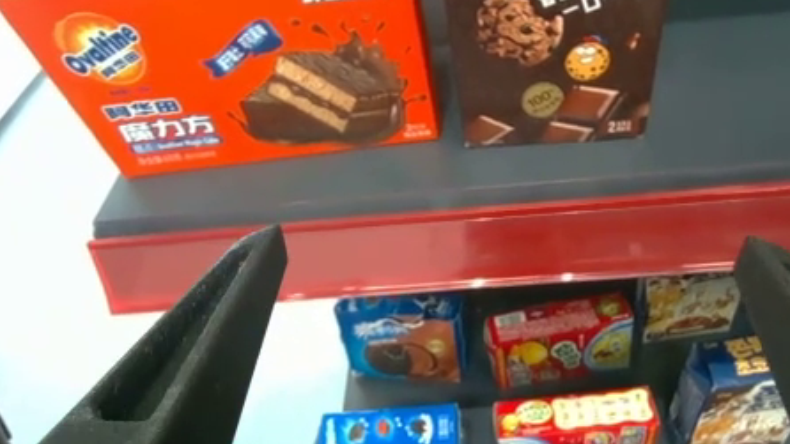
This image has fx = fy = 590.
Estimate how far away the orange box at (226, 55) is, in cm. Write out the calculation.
Real size ≈ 16.6 cm
Edge pixels: (51, 77), (420, 31)
Size in the image = √((420 − 51)² + (77 − 31)²) = 372 px
Depth = focal length × real size ÷ size in the image = 590 × 16.6 ÷ 372 = 26.3 cm
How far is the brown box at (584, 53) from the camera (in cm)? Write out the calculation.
Real size ≈ 8.3 cm
Edge pixels: (454, 53), (656, 53)
Size in the image = 656 − 454 = 202 px
Depth = focal length × real size ÷ size in the image = 590 × 8.3 ÷ 202 = 24.2 cm
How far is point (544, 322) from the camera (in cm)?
59.9
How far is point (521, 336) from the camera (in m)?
0.593
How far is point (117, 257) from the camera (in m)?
0.281
